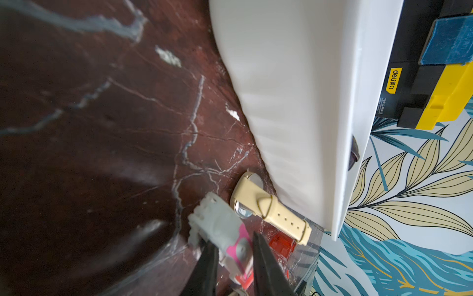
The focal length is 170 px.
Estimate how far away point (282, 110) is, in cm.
7.9
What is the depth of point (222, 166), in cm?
11.2
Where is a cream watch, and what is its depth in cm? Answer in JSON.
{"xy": [260, 204], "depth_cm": 11.8}
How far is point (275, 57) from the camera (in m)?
0.062
